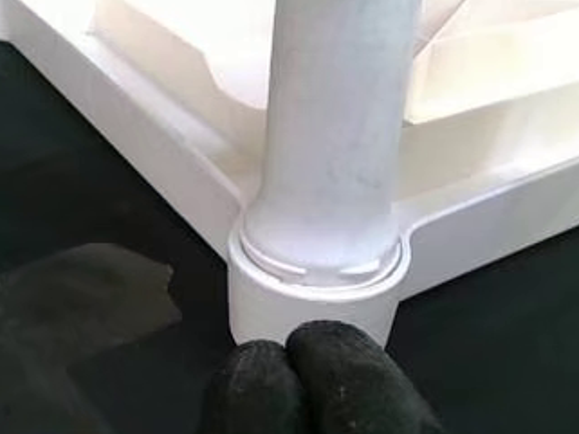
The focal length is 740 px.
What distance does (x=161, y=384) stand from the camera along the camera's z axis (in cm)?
19.3

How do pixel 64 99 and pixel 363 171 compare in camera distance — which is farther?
pixel 64 99

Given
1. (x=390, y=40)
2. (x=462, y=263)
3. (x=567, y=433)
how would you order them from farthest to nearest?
1. (x=462, y=263)
2. (x=567, y=433)
3. (x=390, y=40)

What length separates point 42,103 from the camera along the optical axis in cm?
33.1

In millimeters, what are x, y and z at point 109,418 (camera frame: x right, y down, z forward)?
(-46, 52, 182)

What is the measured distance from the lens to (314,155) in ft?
0.556

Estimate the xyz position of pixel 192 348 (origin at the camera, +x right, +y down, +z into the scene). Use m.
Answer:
(-0.027, 0.038, 0.206)

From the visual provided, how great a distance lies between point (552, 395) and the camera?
0.205 m

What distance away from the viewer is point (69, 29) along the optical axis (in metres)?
0.358

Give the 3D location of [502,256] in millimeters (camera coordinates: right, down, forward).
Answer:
(73, 14, 254)

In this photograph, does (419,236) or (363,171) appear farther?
(419,236)

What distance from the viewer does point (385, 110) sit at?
6.48 inches

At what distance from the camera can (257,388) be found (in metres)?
0.075

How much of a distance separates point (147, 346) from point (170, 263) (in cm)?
4.0

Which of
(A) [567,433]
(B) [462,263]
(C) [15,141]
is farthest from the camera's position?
(C) [15,141]

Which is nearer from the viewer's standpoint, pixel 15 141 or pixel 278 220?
pixel 278 220

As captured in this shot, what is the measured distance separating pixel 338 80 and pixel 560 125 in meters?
0.149

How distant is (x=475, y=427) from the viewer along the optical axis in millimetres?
191

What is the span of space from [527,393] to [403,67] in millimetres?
101

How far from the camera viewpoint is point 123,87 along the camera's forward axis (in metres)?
0.279

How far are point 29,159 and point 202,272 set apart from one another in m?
0.100

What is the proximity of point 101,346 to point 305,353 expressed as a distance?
13.3 cm

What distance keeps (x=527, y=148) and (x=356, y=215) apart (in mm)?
121
